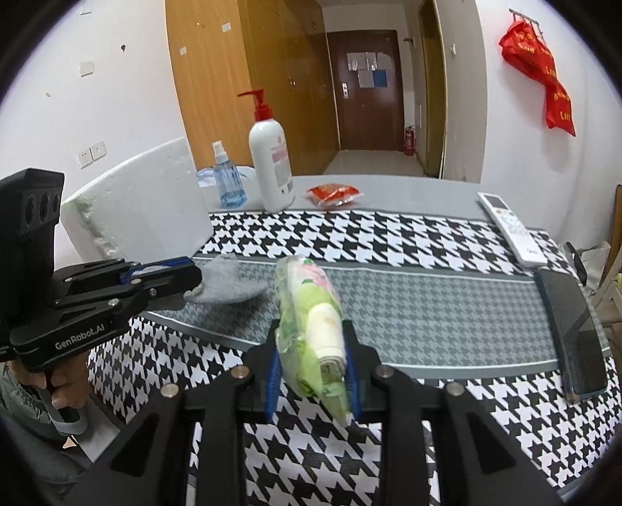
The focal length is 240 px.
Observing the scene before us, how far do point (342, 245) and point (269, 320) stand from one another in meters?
0.128

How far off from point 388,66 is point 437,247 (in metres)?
3.685

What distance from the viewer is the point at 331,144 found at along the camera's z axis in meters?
2.974

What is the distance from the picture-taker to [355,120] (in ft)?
10.275

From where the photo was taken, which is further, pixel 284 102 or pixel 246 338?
pixel 284 102

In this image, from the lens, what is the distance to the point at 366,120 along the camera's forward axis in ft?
10.115

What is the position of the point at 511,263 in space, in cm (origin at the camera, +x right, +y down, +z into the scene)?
(24.7, -0.2, 21.6)

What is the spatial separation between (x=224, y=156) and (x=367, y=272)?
318 millimetres

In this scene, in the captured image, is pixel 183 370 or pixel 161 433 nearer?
pixel 161 433

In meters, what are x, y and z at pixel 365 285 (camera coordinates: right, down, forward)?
(0.053, 0.020, 0.227)

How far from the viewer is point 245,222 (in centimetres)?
36.6

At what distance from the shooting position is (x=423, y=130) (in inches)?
91.36

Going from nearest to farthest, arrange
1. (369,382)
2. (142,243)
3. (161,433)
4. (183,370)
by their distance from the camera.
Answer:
1. (161,433)
2. (369,382)
3. (183,370)
4. (142,243)

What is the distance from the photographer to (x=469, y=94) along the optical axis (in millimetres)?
876

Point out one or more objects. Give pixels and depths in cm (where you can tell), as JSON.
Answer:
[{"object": "blue spray bottle", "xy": [228, 183], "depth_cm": 39.5}, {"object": "dark phone", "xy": [572, 327]}, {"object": "white remote", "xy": [509, 228], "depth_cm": 23.8}, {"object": "green tissue pack", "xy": [311, 323], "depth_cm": 9.8}]

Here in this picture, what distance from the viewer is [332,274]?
24.7 centimetres

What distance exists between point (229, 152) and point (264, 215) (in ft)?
4.267

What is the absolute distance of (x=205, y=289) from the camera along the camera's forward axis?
16.4 cm
